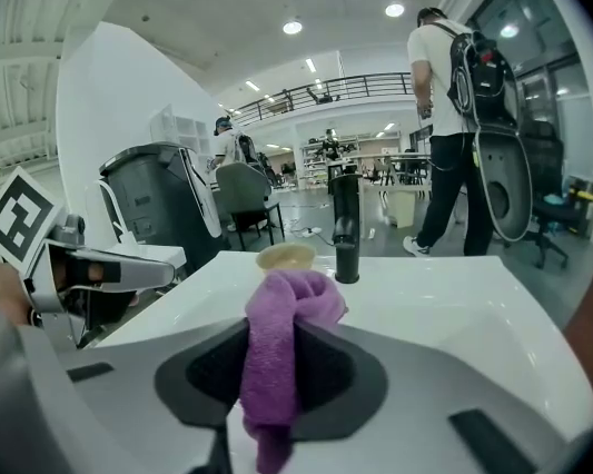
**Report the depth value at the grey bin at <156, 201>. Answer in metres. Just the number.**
0.732

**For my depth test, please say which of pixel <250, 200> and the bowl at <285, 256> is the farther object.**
pixel <250, 200>

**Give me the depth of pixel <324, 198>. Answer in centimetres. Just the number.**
329.7

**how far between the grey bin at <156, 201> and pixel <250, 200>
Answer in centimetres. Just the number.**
65.7

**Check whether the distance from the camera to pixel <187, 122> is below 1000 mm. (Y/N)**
N

